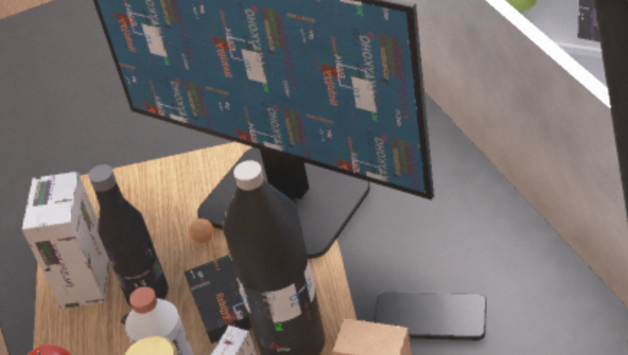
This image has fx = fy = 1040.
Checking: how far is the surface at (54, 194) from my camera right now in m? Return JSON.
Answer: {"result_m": 1.39}
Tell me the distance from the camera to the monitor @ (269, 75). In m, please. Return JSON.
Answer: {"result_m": 1.36}
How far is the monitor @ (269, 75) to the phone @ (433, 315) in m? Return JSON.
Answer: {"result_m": 0.38}
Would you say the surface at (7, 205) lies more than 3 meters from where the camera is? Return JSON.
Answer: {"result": false}
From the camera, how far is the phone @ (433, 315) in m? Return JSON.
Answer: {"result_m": 1.35}
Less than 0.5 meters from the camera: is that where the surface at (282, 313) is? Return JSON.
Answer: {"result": false}
